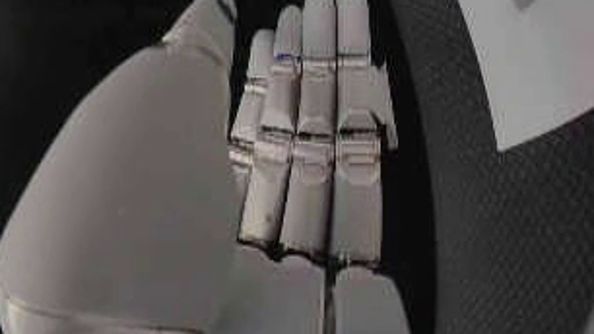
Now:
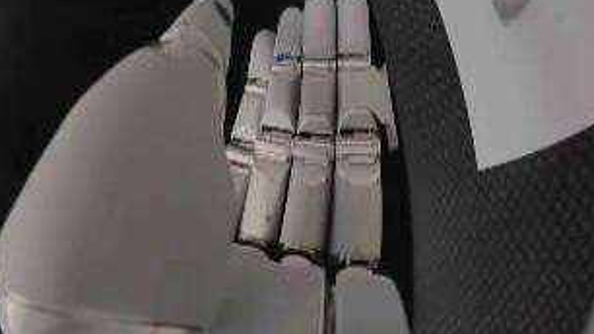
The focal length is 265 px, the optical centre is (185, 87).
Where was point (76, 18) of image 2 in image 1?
[87, 19]
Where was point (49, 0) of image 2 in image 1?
[59, 2]
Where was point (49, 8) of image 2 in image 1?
[59, 10]
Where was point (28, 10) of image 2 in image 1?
[37, 13]
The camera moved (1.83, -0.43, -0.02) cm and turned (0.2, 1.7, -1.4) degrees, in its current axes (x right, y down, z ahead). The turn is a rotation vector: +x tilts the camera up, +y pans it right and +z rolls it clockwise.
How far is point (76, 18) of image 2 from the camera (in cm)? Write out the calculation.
Match in image 1: (87, 19)
Lens distortion: too large to triangulate
Depth ~ 94.0 cm
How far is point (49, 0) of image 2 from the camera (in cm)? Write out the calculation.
Match in image 1: (59, 2)
Lens distortion: too large to triangulate
Depth ~ 100.4 cm
